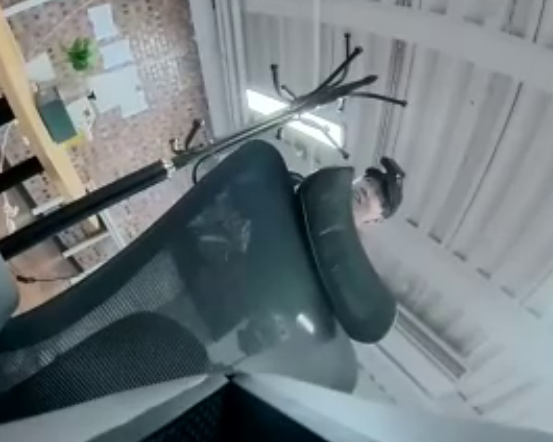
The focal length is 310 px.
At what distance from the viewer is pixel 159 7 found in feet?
7.715

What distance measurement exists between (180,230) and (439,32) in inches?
70.86

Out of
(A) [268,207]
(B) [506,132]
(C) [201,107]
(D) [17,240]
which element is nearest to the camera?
(A) [268,207]

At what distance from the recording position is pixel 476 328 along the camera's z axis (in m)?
2.480

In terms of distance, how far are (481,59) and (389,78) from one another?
0.812m

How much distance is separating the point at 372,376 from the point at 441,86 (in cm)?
366.7

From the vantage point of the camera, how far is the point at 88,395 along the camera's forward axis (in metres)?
0.253

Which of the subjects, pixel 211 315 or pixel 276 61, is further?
pixel 276 61

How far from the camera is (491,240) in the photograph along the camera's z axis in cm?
210.0

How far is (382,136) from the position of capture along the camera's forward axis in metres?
2.452

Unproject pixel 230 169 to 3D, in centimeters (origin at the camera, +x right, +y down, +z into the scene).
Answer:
(-5.9, -6.7, 40.5)

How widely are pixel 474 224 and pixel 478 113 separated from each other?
0.789 metres

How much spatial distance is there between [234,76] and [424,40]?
6.023 feet

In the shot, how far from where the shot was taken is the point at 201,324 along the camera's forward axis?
0.369m

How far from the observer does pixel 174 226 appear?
0.344 m

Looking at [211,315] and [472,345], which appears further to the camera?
[472,345]

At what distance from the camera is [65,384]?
24.4cm

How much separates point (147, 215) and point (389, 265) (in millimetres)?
2596

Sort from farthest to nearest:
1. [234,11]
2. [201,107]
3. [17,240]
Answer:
[201,107] → [234,11] → [17,240]

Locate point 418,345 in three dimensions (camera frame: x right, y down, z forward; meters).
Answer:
(1.301, 1.113, 2.722)

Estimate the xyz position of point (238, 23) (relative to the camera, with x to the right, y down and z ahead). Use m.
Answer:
(-0.284, -1.751, 2.496)

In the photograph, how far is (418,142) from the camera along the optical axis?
7.304 feet

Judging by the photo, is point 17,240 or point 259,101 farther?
point 259,101
